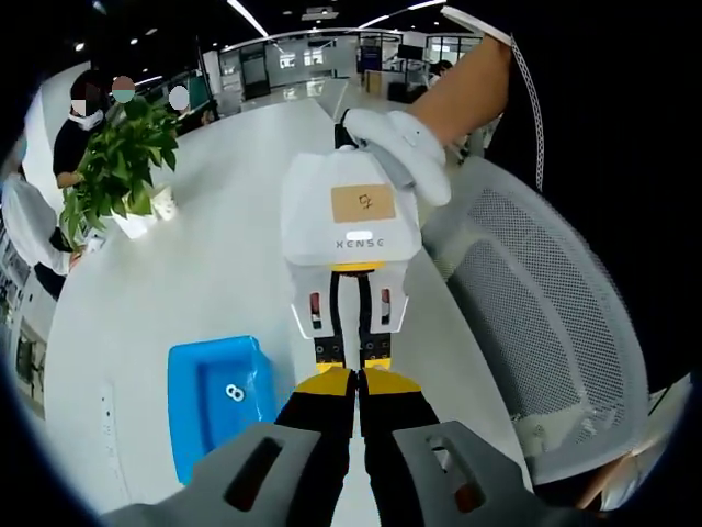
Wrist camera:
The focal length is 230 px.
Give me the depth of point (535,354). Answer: 20.1 centimeters
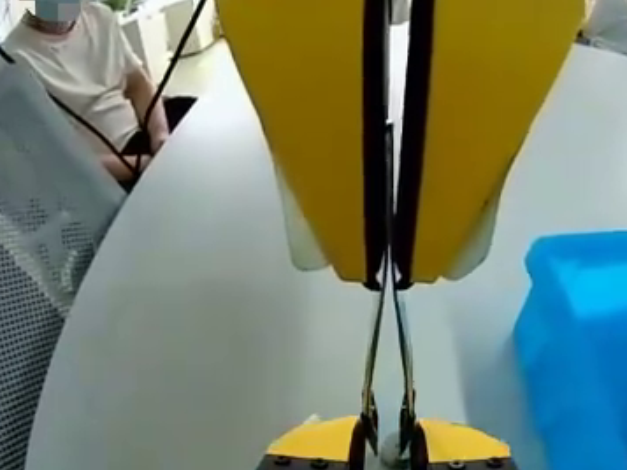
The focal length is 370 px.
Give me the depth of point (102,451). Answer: 13.0 centimeters
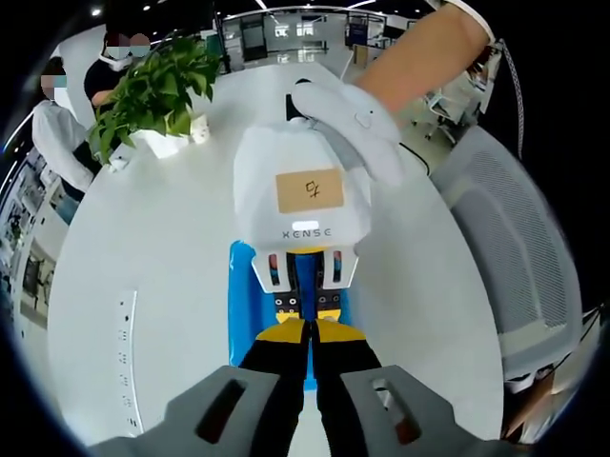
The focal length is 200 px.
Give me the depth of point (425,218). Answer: 30.1 centimeters
